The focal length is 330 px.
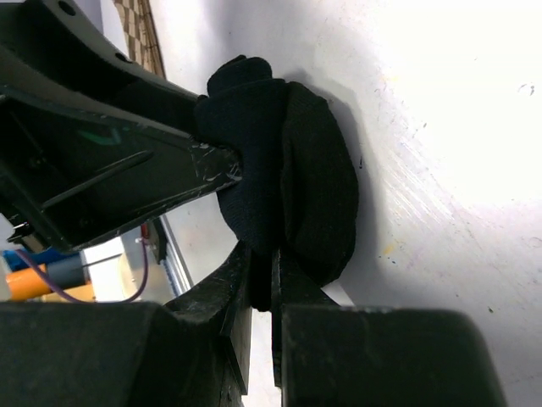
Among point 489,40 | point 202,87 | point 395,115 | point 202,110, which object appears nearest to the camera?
point 489,40

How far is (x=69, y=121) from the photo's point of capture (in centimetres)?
12.3

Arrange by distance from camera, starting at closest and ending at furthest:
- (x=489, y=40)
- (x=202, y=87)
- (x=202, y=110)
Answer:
(x=489, y=40)
(x=202, y=110)
(x=202, y=87)

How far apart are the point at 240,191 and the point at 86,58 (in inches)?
3.91

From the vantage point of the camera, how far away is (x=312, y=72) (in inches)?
5.04

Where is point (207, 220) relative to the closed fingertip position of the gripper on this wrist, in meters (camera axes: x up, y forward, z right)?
(0.003, 0.124, -0.053)

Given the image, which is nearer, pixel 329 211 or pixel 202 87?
pixel 329 211

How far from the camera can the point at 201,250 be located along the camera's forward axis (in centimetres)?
30.4

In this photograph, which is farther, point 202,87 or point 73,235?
point 202,87

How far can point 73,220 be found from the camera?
138 millimetres

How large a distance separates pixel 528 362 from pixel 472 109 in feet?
0.214

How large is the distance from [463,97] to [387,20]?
3.3 cm

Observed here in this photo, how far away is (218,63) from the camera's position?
0.194m

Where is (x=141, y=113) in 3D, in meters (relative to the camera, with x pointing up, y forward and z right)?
(0.042, 0.159, -0.065)

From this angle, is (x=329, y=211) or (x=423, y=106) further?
(x=329, y=211)

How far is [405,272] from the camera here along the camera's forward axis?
11.1 centimetres

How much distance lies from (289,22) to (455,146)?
84 millimetres

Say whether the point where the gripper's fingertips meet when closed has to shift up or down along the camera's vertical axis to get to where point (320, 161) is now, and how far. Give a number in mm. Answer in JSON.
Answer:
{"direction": "up", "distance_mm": 32}

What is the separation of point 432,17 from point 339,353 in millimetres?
89

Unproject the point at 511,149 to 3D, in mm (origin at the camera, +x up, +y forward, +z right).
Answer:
(12, 76, 54)

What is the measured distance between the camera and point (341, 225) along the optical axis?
0.379ft

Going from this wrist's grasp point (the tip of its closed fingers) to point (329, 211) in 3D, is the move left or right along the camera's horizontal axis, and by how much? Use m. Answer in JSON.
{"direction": "right", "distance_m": 0.023}

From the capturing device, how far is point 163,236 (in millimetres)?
422

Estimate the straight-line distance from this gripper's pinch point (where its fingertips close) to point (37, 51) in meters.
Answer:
0.135

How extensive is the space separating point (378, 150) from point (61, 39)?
14.8 centimetres

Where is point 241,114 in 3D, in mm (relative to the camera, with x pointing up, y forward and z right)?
(32, 122, -13)

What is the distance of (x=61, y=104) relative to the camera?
0.372 ft
